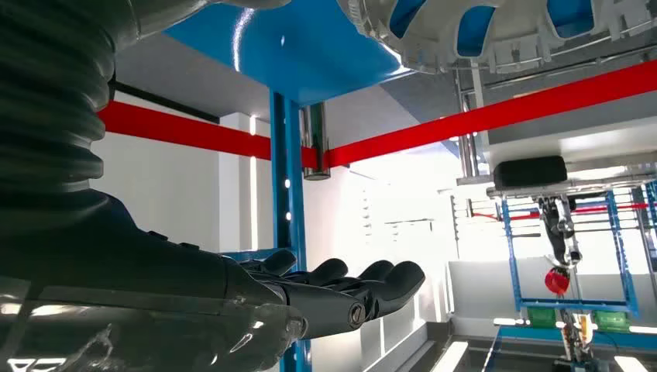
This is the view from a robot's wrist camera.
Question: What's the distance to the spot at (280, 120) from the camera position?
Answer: About 686mm.

